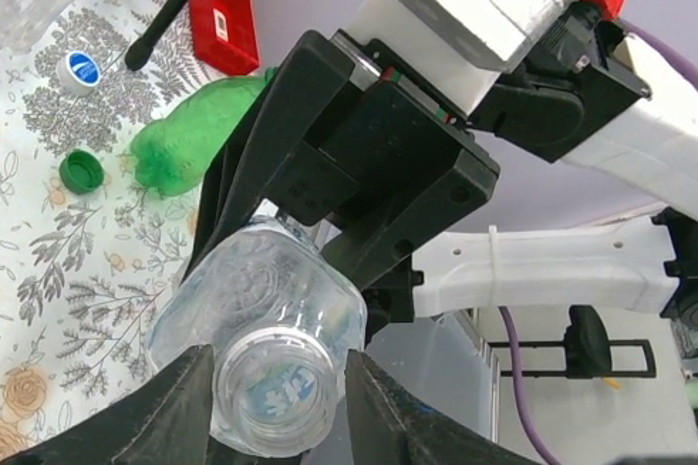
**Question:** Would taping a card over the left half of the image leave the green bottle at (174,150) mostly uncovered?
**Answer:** no

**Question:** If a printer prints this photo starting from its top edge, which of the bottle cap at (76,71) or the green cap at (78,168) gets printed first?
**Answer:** the bottle cap

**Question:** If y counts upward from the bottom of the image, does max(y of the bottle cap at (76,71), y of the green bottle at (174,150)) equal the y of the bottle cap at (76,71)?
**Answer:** yes

